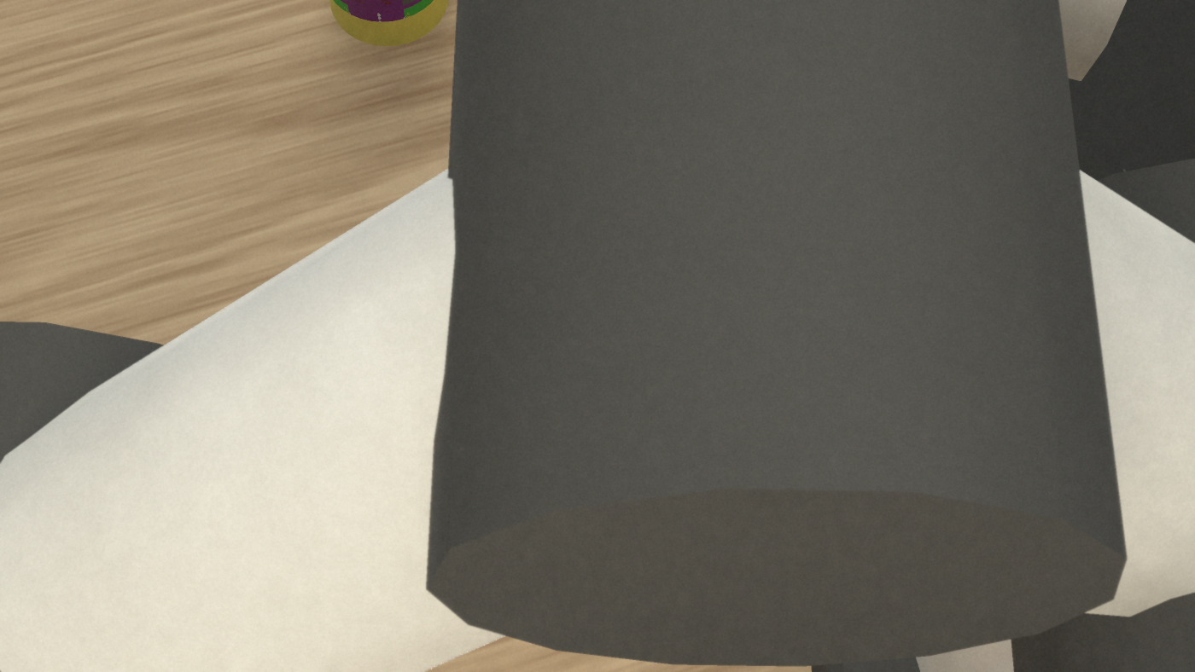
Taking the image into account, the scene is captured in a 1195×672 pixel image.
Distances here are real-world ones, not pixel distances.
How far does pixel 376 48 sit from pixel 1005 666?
31.2 cm

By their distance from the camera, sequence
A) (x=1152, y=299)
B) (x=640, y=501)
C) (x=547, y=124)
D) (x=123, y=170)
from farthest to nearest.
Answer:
1. (x=123, y=170)
2. (x=1152, y=299)
3. (x=547, y=124)
4. (x=640, y=501)

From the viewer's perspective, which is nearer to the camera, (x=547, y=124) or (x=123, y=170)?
(x=547, y=124)

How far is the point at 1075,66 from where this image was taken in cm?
35.6

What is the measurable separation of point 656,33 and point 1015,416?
0.206ft

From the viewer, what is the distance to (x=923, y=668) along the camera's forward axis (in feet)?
1.464

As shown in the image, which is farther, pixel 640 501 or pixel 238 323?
pixel 238 323

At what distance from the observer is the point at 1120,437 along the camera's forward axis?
0.771 ft

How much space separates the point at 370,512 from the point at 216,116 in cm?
36.1

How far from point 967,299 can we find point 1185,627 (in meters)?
0.114

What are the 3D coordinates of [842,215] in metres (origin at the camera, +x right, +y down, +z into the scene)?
(0.028, -0.014, 0.186)

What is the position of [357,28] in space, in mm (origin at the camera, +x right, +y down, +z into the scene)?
(-83, -107, 566)

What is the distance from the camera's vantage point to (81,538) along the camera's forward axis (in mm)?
252

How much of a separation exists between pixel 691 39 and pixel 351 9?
14.95 inches

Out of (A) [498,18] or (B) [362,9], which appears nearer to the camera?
(A) [498,18]

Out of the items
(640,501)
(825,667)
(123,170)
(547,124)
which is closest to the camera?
(640,501)

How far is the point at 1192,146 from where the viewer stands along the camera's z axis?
0.558 metres

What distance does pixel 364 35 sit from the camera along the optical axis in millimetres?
568

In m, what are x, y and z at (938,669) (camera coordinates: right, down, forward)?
(0.090, 0.088, 0.431)

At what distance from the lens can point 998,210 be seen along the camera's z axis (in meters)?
0.194

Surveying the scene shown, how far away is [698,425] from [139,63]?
1.442 feet

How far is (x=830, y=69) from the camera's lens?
19.3 cm

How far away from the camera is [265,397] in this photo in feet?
0.770
